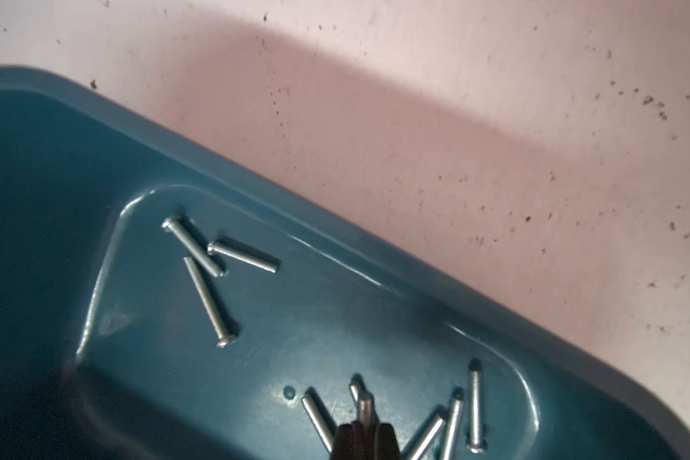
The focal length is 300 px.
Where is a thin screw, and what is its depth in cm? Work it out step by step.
Location: (225, 338)
Opposite edges: (195, 262), (227, 344)
Size in pixels = √((227 - 195)² + (344 - 262)²) = 88 px
True size ≈ 3.9 cm
Distance = focal length × true size / size in pixels = 300 × 3.9 / 88 = 13.3 cm
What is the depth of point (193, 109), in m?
0.139
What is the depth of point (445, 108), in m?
0.128
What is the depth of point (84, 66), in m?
0.143
